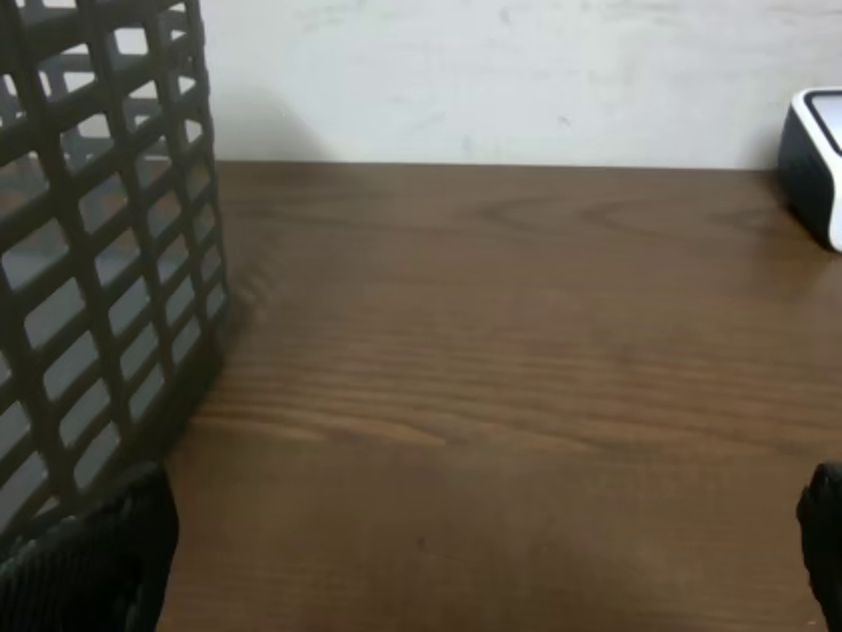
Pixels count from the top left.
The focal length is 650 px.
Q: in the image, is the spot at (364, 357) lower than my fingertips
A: no
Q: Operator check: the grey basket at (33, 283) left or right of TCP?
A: left
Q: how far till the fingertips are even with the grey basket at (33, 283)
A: 10.8 centimetres
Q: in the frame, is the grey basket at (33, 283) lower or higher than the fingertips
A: higher
